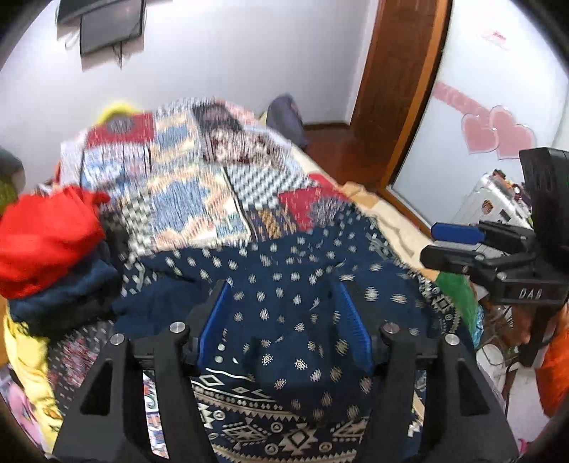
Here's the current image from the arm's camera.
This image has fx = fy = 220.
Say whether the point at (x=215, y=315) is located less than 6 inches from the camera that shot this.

Yep

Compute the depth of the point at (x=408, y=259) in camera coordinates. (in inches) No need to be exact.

15 inches

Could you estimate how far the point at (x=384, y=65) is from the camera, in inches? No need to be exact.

55 inches

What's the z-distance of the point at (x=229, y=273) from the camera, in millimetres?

271 millimetres

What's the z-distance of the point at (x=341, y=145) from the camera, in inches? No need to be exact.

72 inches

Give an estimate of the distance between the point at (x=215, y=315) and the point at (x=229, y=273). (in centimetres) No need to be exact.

19 centimetres

